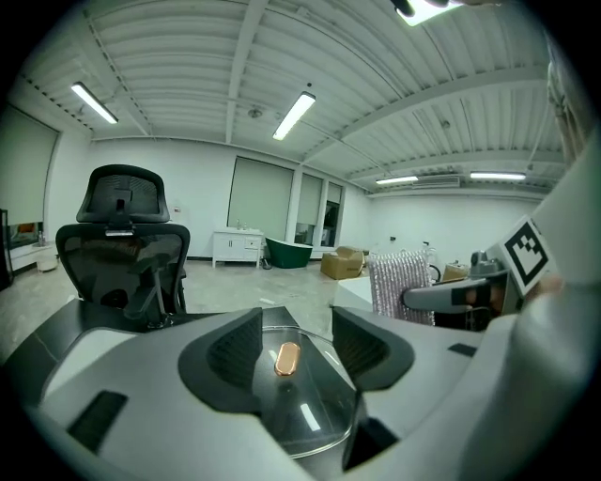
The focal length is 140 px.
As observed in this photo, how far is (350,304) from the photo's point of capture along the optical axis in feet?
3.635

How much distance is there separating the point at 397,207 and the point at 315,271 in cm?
364.2

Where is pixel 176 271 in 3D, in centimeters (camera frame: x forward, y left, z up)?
(49.0, 53.3, -13.8)

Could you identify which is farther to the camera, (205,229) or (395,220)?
(395,220)

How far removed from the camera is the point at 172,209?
227.8cm

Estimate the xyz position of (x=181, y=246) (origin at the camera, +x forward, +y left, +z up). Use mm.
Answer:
(487, 487, -27)

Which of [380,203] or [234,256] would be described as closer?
[234,256]

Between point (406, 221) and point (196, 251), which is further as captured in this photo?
point (406, 221)

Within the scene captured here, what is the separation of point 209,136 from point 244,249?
8.708 feet

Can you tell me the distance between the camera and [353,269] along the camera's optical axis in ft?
10.277

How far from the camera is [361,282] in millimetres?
1335

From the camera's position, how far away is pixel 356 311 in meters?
0.083

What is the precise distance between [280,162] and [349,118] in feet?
7.072

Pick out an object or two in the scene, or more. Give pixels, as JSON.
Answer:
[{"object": "lid", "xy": [315, 417]}]

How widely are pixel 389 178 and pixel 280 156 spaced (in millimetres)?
3005

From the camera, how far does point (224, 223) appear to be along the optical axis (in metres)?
3.041

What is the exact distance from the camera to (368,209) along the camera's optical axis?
5.176 meters

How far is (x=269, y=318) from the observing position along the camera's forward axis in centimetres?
40.7
